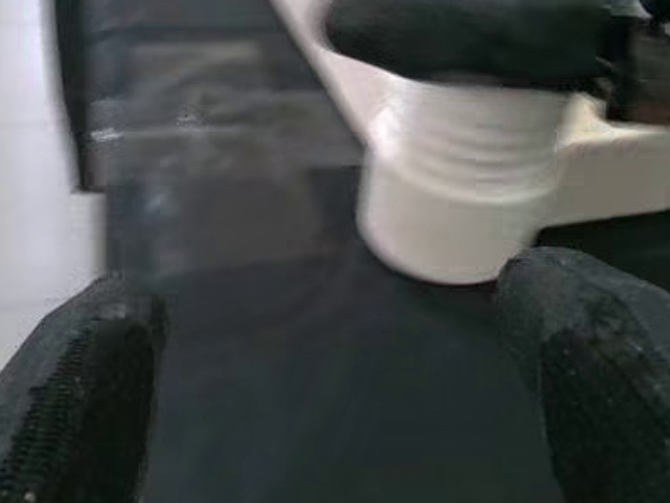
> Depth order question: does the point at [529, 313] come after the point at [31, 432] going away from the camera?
yes
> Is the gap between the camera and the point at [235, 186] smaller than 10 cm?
no
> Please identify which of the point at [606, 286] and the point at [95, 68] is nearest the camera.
the point at [606, 286]
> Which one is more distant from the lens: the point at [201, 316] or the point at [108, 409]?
the point at [201, 316]
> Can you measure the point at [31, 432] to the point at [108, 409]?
1.1 cm
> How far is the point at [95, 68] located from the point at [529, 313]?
27.6 cm
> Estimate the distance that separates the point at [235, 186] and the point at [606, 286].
19.5 cm
